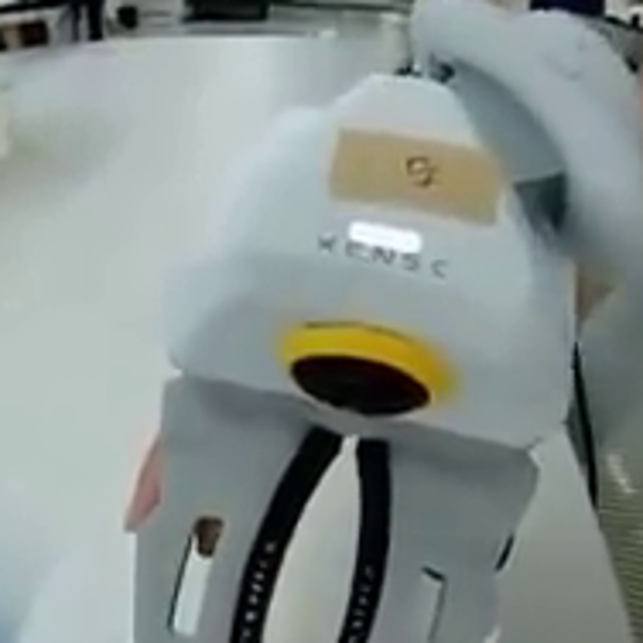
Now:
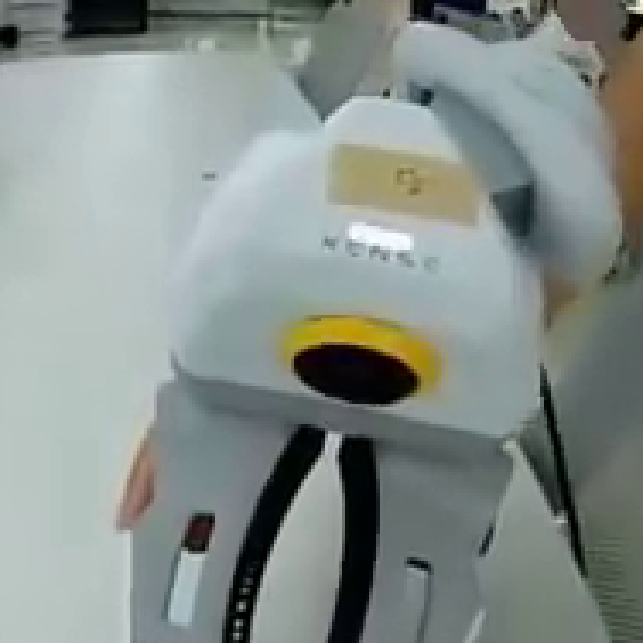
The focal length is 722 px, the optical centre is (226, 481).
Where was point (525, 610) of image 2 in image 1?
[542, 531]
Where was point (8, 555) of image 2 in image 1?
[72, 446]
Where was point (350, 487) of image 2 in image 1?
moved
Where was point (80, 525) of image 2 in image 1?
[140, 426]
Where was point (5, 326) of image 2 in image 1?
[96, 265]
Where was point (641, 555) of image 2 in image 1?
out of view
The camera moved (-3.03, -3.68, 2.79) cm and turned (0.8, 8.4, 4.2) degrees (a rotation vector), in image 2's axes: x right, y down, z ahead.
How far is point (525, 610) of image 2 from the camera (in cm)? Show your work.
Same point in image 1: (542, 531)
Lens distortion: too large to triangulate
Estimated depth ≈ 28.2 cm
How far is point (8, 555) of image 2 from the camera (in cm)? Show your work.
Same point in image 1: (72, 446)
Lens distortion: too large to triangulate
Estimated depth ≈ 30.0 cm
